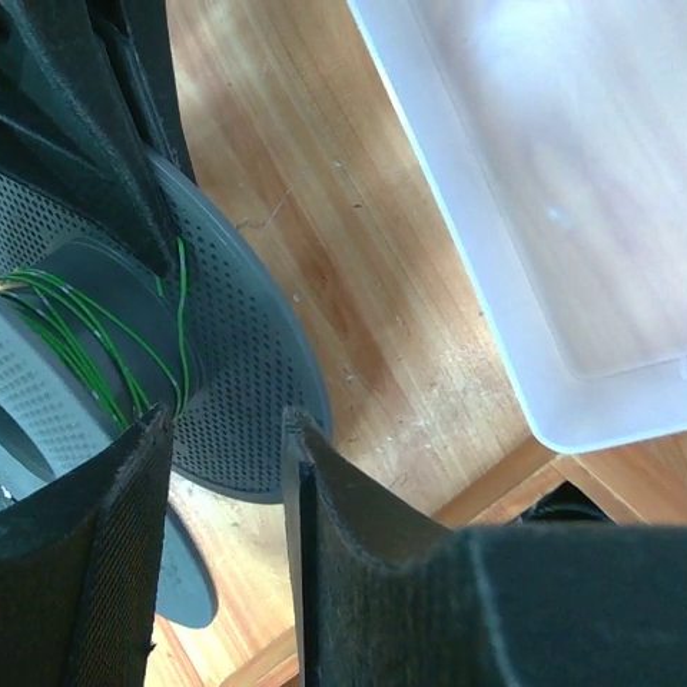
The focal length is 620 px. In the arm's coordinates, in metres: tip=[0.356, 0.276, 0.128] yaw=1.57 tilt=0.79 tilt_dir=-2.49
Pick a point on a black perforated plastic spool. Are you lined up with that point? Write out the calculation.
Black perforated plastic spool: at (244, 328)
Going straight down, the gripper lands at: (308, 373)
Error right in the image ≈ -0.021 m
Error up in the image ≈ 0.012 m
Image right, in the arm's axes = (cos(yaw), sin(yaw)) = (cos(1.57), sin(1.57)) = (0.001, 1.000)
Image up, in the arm's axes = (-sin(yaw), cos(yaw)) = (-1.000, 0.001)
Move = error right × image right + error up × image up = -0.021 × (0.001, 1.000) + 0.012 × (-1.000, 0.001) = (-0.012, -0.021) m
New position = tip + move = (0.356, 0.276) + (-0.012, -0.021) = (0.344, 0.255) m
Distance to move = √((-0.012)² + (-0.021)²) = 0.024 m
Lined up (within 0.02 m)? 0.024 ≥ 0.02, so no
